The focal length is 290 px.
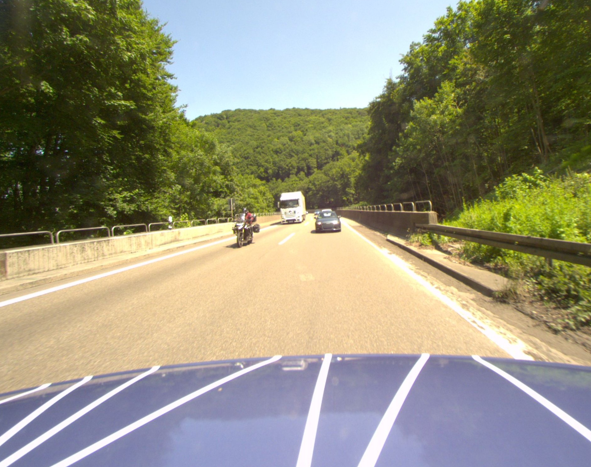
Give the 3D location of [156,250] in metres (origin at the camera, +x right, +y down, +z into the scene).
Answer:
(-6.09, 0.69, 13.78)

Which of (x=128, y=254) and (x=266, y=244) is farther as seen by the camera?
(x=266, y=244)

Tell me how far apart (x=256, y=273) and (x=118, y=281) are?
3.68 meters

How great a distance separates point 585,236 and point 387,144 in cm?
5646

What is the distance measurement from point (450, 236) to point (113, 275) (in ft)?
32.4

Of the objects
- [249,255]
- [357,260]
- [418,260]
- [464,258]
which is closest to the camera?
[464,258]

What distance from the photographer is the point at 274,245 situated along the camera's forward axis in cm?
1401

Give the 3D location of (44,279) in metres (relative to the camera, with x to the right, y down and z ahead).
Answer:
(-6.57, 1.17, 8.61)

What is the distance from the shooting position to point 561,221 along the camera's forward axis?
6401 mm

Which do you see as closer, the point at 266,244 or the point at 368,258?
the point at 368,258

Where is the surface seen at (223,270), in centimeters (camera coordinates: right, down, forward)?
(-204, 106, 882)

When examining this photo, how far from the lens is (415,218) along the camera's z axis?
10861 mm

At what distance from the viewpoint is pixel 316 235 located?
17.8 metres

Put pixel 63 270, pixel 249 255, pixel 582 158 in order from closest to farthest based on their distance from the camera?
pixel 63 270 → pixel 249 255 → pixel 582 158

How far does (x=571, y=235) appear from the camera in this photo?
5.16 meters

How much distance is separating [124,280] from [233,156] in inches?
1472

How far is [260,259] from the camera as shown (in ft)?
34.0

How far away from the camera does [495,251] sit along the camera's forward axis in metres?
5.37

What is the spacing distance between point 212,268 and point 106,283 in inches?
101

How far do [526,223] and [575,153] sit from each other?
15512mm

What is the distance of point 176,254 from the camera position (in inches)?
520

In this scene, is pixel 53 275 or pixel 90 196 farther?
pixel 90 196

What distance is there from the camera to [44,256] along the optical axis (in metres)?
8.81
